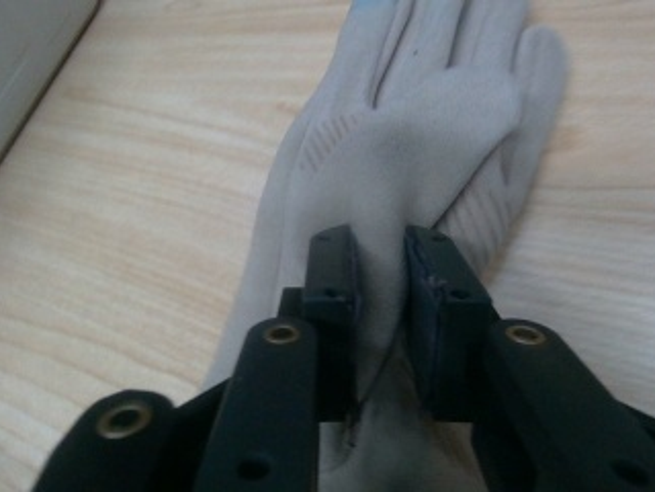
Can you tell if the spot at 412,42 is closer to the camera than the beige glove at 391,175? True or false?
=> False
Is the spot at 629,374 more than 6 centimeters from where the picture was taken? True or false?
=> True
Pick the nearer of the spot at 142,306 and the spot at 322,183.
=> The spot at 322,183
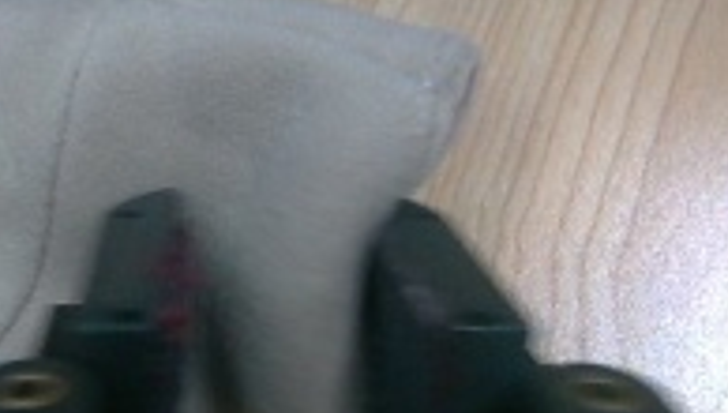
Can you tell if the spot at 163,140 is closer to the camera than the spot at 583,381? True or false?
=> False
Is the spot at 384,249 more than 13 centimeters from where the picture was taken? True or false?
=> False
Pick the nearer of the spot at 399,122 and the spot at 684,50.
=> The spot at 399,122
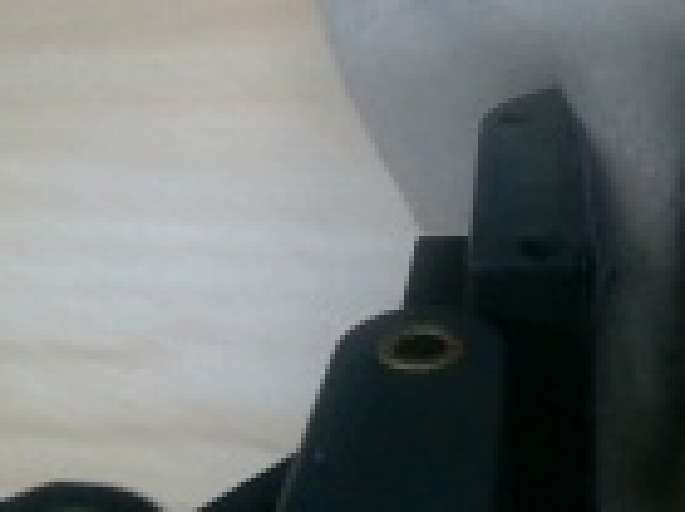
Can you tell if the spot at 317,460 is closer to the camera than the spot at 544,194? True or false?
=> True
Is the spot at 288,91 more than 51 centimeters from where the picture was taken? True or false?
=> False
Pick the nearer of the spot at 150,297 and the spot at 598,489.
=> The spot at 598,489
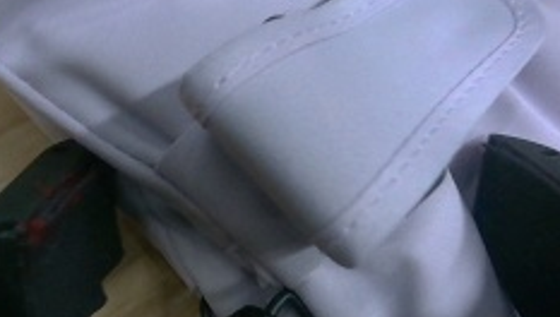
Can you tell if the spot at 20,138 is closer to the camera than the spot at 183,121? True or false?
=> False
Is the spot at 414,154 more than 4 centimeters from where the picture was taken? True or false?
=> True
